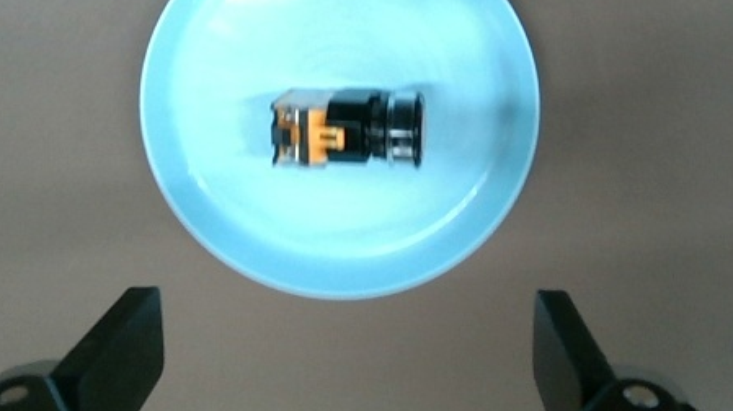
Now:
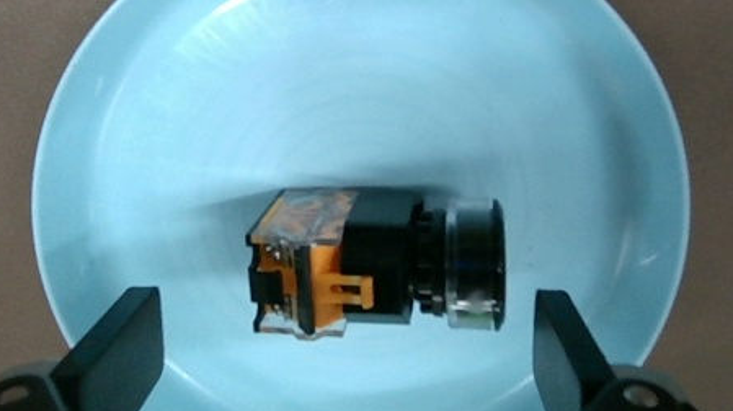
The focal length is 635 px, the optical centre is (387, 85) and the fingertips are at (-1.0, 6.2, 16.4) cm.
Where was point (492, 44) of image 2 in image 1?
[427, 4]
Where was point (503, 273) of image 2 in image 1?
[420, 134]
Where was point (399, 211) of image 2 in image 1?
[362, 95]
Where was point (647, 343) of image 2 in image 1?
[514, 190]
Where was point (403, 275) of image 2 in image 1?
[361, 132]
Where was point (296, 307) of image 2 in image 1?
[298, 148]
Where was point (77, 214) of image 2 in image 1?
[166, 98]
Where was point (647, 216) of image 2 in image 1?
[517, 115]
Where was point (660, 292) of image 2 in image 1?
[523, 161]
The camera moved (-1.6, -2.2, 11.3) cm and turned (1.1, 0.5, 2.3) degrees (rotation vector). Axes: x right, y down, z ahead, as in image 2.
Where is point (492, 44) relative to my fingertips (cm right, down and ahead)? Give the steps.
Same point in image 1: (427, 4)
Lens distortion: small
Corrected for the turn = (427, 4) rotated by (-1.1, -0.5, -2.3) degrees = (418, 15)
Disparity in x = 418 − 492 = -74 px
Pixels from centre = 418 − 387 = 31 px
Depth = (focal length × move right − pixels from centre × move ahead) / disparity = (635 × (-1.6) − 31 × 11.3) / (-74) = (-1016 − 350.3) / (-74) = -1366.3 / (-74) = 18.5 cm
Right of the camera = (x − centre x) × depth / focal length = (492 − 387) × 18.5 / 635 = 3.1 cm
Down from the camera = (y − centre y) × depth / focal length = (44 − 85) × 18.5 / 635 = -1.2 cm
From the fingertips = (right, down, depth) − fingertips = (3.1, -1.2, 18.5) − (-1.0, 6.2, 16.4) = (4.1, -7.4, 2.1) cm
Between the fingers? no
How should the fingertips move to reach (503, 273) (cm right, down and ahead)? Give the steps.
Same point in image 1: (420, 134)
Lens distortion: small
Corrected for the turn = (420, 134) rotated by (-1.1, -0.5, -2.3) degrees = (417, 145)
Disparity in y = 145 − 273 = -128 px
Pixels from centre = 145 − 85 = 60 px
Depth = (focal length × move down − pixels from centre × move ahead) / disparity = (635 × (-2.2) − 60 × 11.3) / (-128) = (-1397 − 678) / (-128) = -2075 / (-128) = 16.2 cm
Right of the camera = (x − centre x) × depth / focal length = (503 − 387) × 16.2 / 635 = 3.0 cm
Down from the camera = (y − centre y) × depth / focal length = (273 − 85) × 16.2 / 635 = 4.8 cm
From the fingertips = (right, down, depth) − fingertips = (3.0, 4.8, 16.2) − (-1.0, 6.2, 16.4) = (4.0, -1.4, -0.2) cm
Between the fingers? maybe
